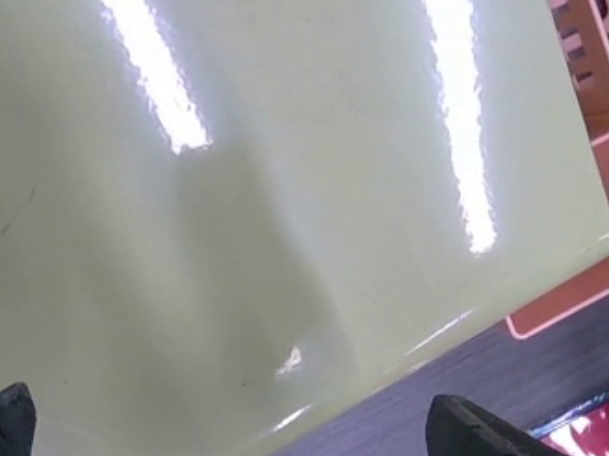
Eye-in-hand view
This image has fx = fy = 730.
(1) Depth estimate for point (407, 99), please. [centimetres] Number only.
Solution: 18.6
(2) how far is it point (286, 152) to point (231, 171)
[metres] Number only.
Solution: 0.014
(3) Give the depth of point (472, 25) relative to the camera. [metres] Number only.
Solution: 0.189
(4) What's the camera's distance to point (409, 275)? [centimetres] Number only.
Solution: 19.3
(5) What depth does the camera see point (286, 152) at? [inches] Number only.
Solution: 7.0
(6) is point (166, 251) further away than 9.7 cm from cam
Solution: Yes
